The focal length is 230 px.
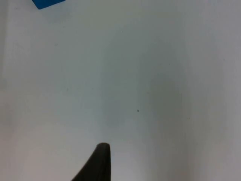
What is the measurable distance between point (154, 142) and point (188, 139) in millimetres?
48

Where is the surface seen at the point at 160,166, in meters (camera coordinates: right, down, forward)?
(0.055, 0.096, 0.319)

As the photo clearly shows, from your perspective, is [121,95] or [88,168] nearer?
[88,168]

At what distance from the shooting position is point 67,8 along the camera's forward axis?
1.254ft

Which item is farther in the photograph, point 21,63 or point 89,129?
point 21,63

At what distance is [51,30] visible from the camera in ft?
1.237

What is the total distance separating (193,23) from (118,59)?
129mm

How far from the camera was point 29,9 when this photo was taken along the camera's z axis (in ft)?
1.275

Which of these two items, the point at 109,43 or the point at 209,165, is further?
the point at 109,43

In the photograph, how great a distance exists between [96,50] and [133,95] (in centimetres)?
9.5

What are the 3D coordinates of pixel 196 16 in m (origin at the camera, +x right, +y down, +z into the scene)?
(0.118, -0.124, 0.359)

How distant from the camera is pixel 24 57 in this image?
372mm

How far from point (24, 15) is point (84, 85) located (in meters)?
0.162

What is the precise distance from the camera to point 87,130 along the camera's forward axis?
1.111 ft

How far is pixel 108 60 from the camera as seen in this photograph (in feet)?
1.173

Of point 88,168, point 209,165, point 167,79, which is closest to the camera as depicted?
point 88,168

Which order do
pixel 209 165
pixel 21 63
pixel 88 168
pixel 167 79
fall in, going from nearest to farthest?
pixel 88 168
pixel 209 165
pixel 167 79
pixel 21 63

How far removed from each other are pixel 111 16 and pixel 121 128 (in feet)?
0.593

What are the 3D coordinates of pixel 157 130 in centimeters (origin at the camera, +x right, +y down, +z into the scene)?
(5.4, 4.9, 32.9)

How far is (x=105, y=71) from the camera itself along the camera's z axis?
1.163 ft

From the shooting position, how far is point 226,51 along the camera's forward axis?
0.343 m

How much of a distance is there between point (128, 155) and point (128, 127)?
0.039 meters

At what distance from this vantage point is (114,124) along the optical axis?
1.104 feet
